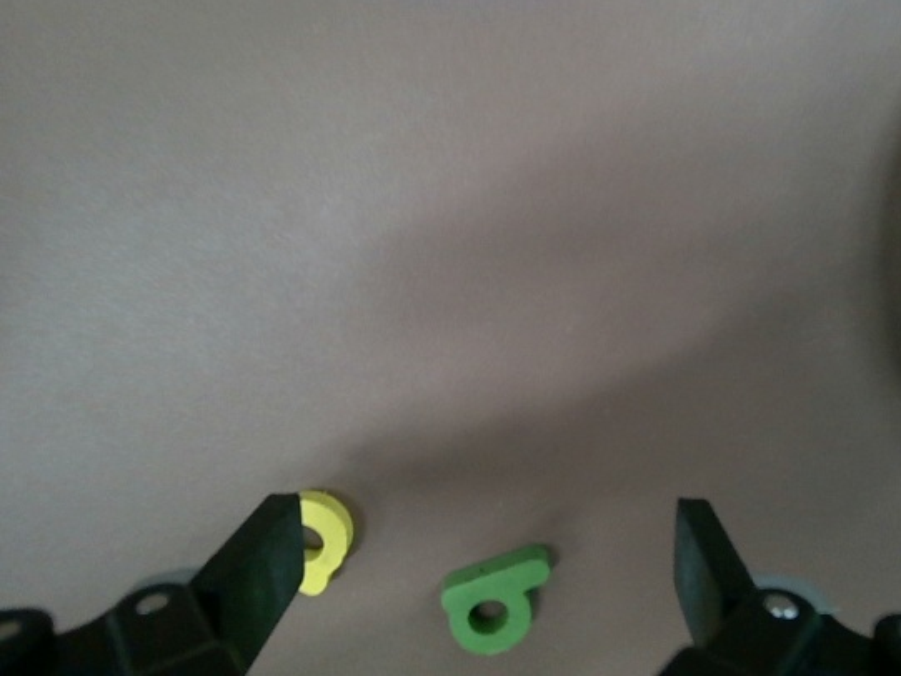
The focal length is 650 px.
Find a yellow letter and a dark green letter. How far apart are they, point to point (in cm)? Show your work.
Yellow letter: pixel (328, 536), depth ≈ 18.3 cm
Dark green letter: pixel (495, 593), depth ≈ 18.8 cm
Offset across the image ≈ 5.1 cm
Depth offset = 18.8 - 18.3 = 0.5 cm
Distance = sqrt(offset across the image^2 + depth offset^2) = sqrt(5.1^2 + 0.5^2) = 5.1 cm
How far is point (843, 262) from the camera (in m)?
0.193
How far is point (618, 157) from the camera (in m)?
0.187
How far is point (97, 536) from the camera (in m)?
0.184
